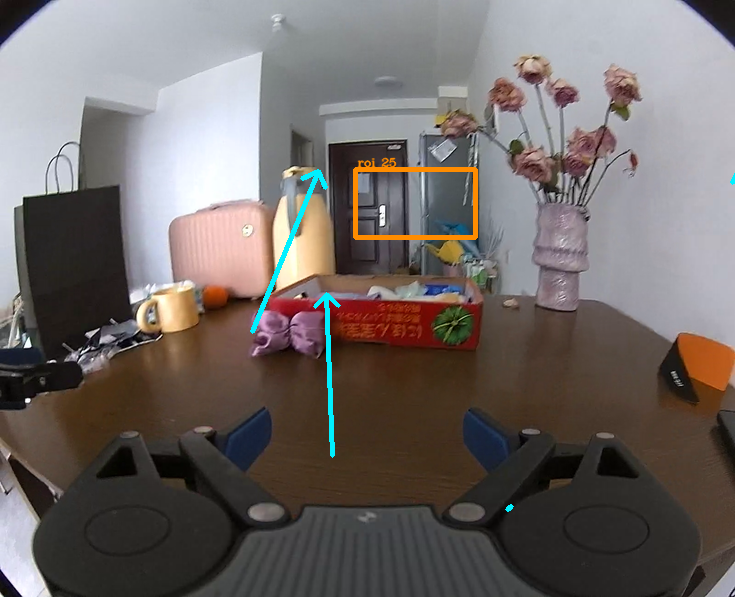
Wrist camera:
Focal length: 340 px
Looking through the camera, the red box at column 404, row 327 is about 0.48 metres away.
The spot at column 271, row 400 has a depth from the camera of 0.36 metres.
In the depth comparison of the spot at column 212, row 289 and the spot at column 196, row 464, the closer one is the spot at column 196, row 464.
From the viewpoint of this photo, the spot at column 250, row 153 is 2.66 metres away.
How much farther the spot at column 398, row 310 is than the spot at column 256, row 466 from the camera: 0.23 metres.
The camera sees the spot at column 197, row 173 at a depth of 2.78 metres.
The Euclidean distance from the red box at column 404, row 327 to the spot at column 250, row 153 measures 2.93 metres.
